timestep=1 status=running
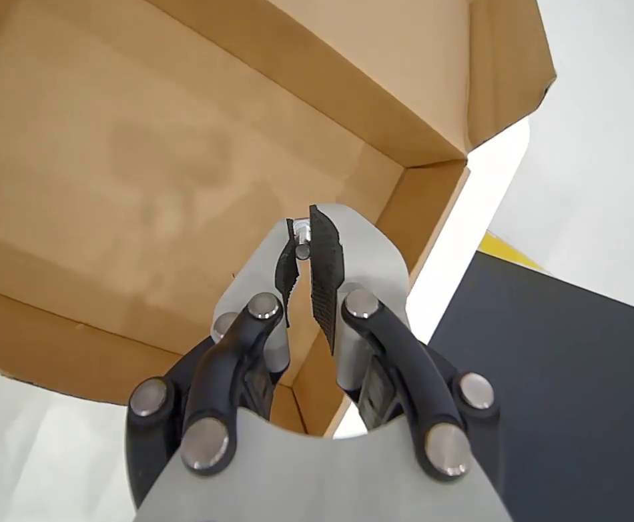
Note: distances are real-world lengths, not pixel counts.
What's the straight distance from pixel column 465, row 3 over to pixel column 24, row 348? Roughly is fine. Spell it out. four hundred nineteen millimetres
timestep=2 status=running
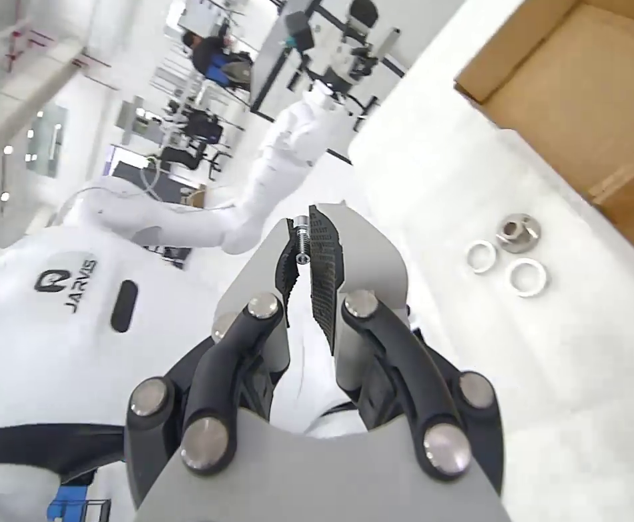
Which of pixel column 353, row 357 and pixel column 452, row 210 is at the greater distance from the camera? pixel column 452, row 210
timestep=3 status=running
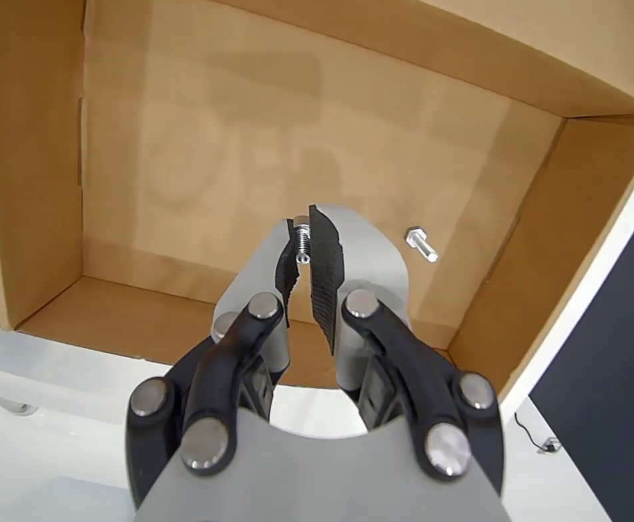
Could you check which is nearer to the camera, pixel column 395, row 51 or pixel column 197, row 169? pixel column 395, row 51
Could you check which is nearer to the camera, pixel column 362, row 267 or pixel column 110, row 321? pixel column 362, row 267
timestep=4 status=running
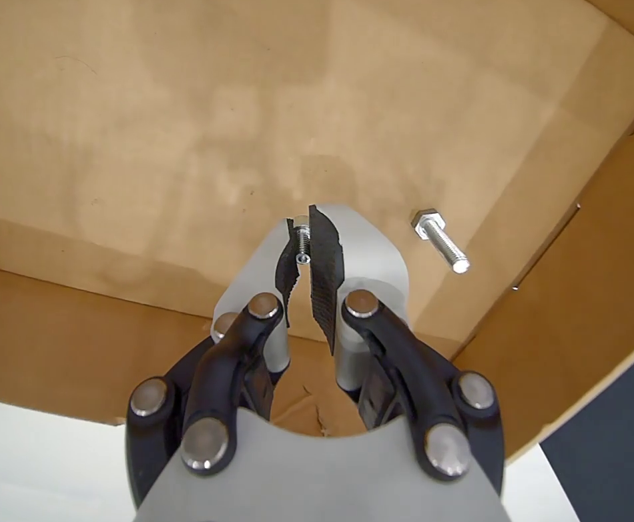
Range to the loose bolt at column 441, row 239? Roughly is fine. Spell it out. one hundred thirty-six millimetres
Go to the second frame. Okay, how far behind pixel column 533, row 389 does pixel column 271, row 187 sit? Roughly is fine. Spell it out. two hundred eighty-three millimetres
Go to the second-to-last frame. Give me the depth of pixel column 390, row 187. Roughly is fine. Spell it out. two hundred seventeen millimetres
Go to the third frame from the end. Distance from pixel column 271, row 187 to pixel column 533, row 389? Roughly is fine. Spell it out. five hundred forty-two millimetres
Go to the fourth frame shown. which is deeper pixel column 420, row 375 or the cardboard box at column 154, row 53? the cardboard box at column 154, row 53
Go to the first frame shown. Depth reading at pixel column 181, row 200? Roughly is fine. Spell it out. two hundred fifteen millimetres
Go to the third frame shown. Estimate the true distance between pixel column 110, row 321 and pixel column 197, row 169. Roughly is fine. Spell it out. one hundred fourteen millimetres
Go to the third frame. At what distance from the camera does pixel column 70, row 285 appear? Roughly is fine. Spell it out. two hundred thirty-two millimetres
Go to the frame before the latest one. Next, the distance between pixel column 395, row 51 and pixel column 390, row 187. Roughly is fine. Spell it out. eighty-five millimetres
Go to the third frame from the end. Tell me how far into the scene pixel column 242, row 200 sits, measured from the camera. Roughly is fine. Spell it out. six hundred eighty-nine millimetres
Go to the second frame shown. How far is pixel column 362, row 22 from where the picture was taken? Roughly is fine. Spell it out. four hundred eighty-three millimetres
